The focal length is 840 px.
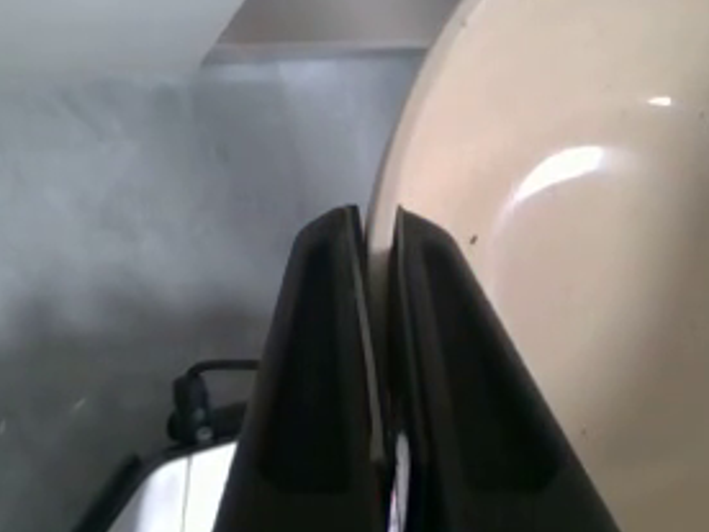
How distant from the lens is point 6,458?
0.72 m

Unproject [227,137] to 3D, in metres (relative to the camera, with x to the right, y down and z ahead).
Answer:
(-0.131, -0.130, 0.853)

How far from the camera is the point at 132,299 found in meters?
0.79

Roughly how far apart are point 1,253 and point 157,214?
15.0 cm

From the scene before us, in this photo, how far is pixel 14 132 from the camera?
756mm

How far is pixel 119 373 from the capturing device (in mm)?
774

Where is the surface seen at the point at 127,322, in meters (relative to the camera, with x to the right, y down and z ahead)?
(-0.216, 0.054, 0.783)

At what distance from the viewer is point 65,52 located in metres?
0.63

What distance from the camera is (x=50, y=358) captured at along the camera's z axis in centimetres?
74.6

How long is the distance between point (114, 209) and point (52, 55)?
0.635ft

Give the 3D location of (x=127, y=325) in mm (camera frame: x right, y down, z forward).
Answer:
(-216, 56, 782)

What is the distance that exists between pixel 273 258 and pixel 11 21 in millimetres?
372

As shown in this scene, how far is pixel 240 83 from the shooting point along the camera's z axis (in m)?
0.87

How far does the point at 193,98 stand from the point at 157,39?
20.4cm

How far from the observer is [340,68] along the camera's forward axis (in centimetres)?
93.0

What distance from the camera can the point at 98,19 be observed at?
579mm
